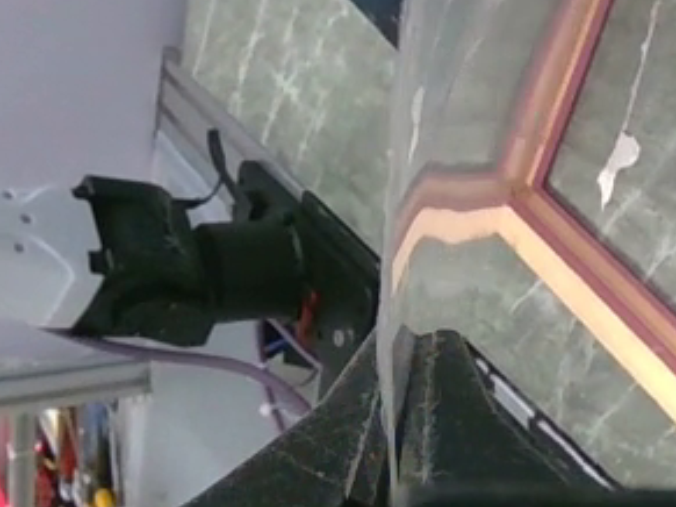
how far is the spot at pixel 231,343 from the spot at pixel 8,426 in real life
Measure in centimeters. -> 83.2 cm
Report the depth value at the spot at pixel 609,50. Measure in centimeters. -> 39.7 cm
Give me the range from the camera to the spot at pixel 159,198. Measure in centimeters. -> 59.5 cm
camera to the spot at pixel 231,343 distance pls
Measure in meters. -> 0.762 m
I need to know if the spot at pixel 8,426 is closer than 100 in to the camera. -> Yes
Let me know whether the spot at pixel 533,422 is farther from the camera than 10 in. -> Yes
